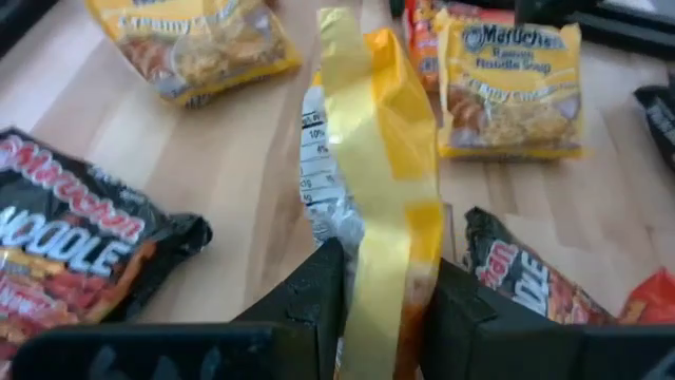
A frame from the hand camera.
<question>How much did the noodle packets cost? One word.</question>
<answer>Unknown</answer>
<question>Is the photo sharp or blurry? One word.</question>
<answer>Blurry</answer>
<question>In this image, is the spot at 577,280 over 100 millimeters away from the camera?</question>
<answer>Yes</answer>
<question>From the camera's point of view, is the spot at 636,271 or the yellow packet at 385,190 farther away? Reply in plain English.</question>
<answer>That would be the spot at 636,271.</answer>
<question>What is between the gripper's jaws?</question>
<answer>A yellow packet</answer>
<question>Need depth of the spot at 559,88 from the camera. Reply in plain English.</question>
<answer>I'd estimate 283 millimeters.</answer>
